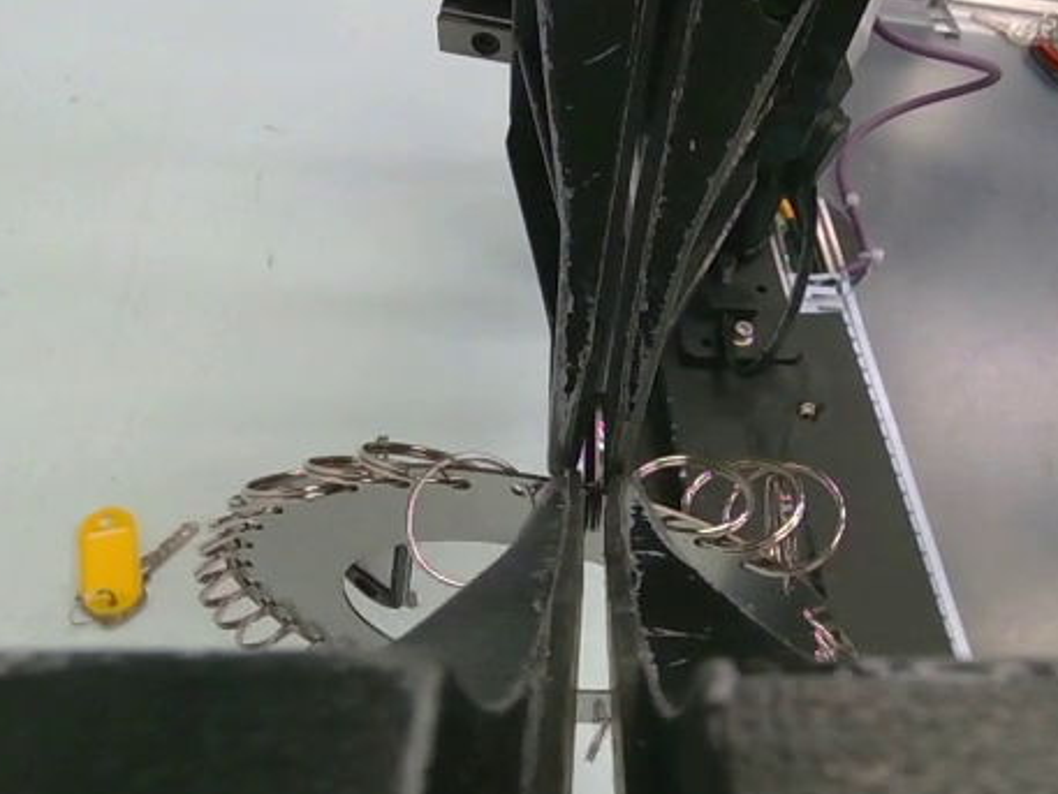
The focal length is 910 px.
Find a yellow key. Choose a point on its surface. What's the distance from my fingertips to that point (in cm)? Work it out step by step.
Where the fingertips would meet: at (589, 499), depth ≈ 14.9 cm
Yellow key: at (112, 575), depth ≈ 36.8 cm
Ahead = object depth − fingertip depth = 36.8 − 14.9 = 21.9 cm
Right of the fingertips ≈ -19.9 cm
Down from the fingertips ≈ 5.8 cm
Total distance = √(ahead² + right² + down²) = √(21.9² + (-19.9)² + 5.8²) = 30.2 cm
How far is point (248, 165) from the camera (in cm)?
51.7
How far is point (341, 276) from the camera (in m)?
0.485
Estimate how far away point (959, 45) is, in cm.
74.3
